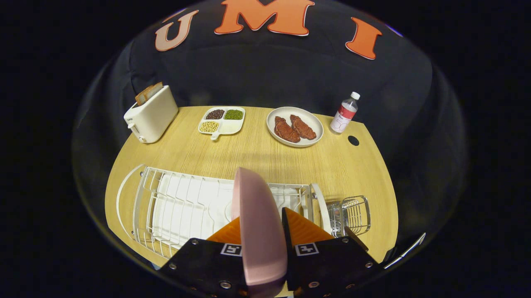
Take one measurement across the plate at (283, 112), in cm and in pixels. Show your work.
Physical size ≈ 19.8 cm
Edge pixels: (266, 120), (323, 134)
Size in the image = √((323 - 266)² + (134 - 120)²) = 59 px
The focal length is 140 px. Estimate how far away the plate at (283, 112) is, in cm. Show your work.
Depth = focal length · physical size / size in the image = 140 · 19.8 / 59 = 47.0 cm
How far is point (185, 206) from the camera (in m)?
0.241
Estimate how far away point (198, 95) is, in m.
0.515
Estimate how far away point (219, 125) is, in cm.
39.8
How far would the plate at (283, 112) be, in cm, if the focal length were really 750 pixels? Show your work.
Depth = focal length · physical size / size in the image = 750 · 19.8 / 59 = 251.7 cm
